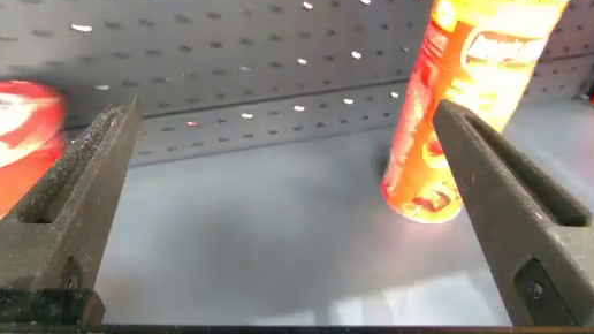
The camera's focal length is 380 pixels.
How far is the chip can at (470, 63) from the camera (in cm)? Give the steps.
True size ≈ 6.9 cm
Edge pixels: (424, 38), (523, 93)
Size in the image = sqrt((523 - 424)^2 + (93 - 38)^2) = 113 px
Distance = focal length * true size / size in the image = 380 * 6.9 / 113 = 23.2 cm
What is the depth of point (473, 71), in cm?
22.7
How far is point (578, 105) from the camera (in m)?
0.427
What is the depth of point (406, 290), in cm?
26.2
